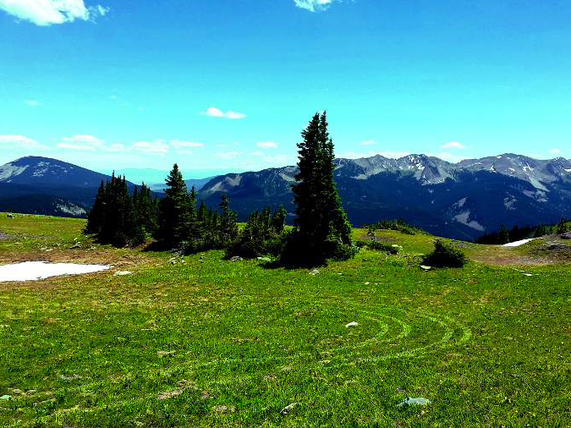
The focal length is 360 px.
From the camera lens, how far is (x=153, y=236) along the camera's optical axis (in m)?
70.1

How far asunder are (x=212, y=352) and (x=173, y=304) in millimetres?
11386

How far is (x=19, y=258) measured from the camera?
52.9 meters

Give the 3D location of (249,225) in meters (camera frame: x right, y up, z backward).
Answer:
(-5.87, -1.93, -57.88)

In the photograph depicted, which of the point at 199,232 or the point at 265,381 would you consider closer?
the point at 265,381

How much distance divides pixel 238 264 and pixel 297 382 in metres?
32.4

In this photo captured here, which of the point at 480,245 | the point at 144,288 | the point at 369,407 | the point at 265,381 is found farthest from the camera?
the point at 480,245

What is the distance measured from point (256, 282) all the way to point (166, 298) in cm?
983

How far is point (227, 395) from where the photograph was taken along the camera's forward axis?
14203 mm

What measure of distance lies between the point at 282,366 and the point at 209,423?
217 inches

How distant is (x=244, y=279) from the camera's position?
3913 cm

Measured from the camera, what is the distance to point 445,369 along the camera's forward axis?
16.1 meters

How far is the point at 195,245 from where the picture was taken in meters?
55.8

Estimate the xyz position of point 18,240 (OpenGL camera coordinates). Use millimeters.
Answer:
(-54355, -5496, -70713)

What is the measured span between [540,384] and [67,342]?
76.5 ft

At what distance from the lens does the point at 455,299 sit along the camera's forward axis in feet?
96.7

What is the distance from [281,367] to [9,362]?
44.7 feet

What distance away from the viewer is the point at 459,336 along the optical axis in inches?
818

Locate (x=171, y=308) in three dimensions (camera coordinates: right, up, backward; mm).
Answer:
(-9041, -7472, -27806)

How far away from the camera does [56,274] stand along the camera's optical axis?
4292 cm

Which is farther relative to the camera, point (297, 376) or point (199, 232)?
point (199, 232)

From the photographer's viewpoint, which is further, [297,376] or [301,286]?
[301,286]

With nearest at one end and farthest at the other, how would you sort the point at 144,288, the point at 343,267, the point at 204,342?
the point at 204,342
the point at 144,288
the point at 343,267
